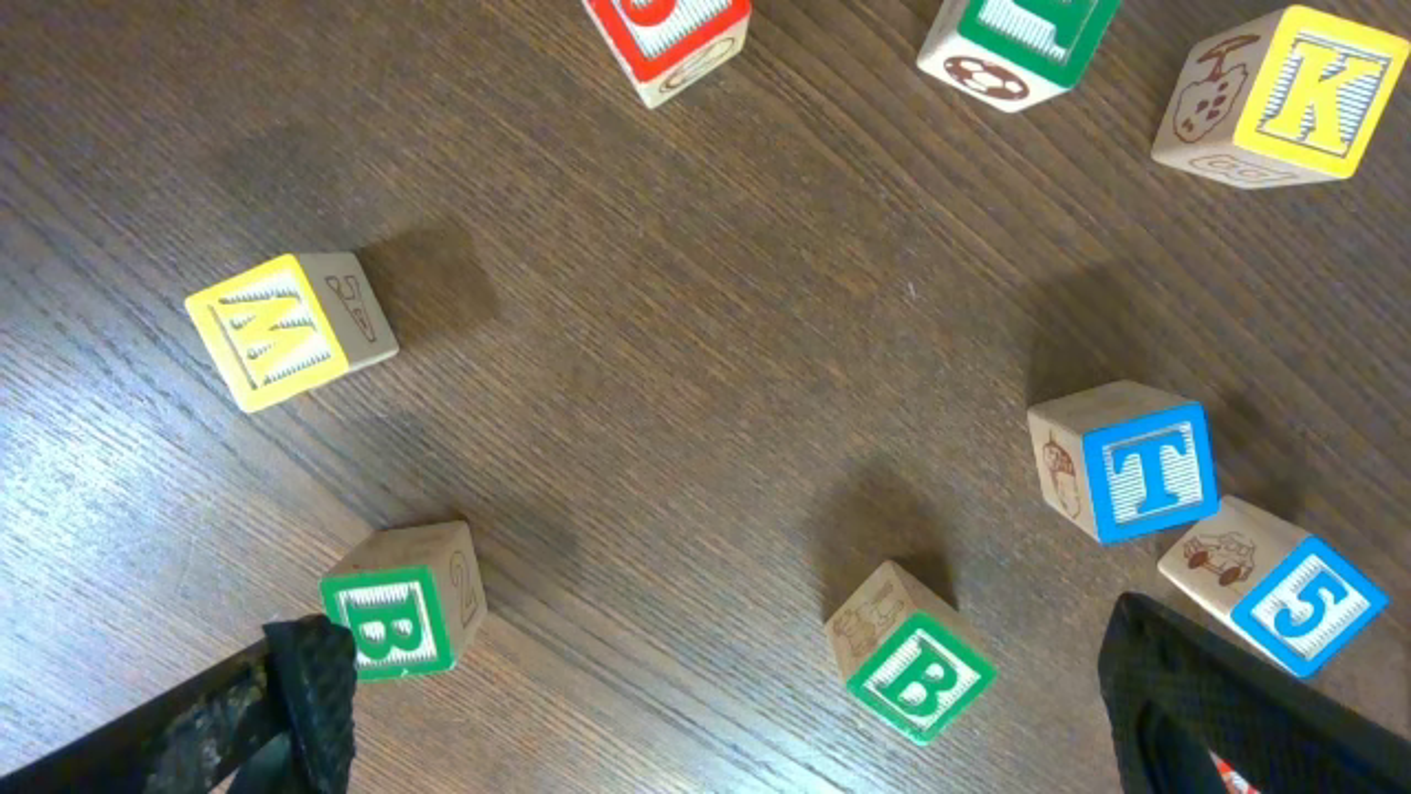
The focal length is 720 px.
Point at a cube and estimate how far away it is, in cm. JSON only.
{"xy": [292, 323], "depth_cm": 16.8}
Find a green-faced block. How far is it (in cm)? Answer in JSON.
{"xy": [913, 669], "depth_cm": 18.6}
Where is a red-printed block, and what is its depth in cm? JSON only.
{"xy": [673, 36], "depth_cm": 15.5}
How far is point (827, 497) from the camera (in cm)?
20.9
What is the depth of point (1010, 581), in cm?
21.4
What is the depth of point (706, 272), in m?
0.20
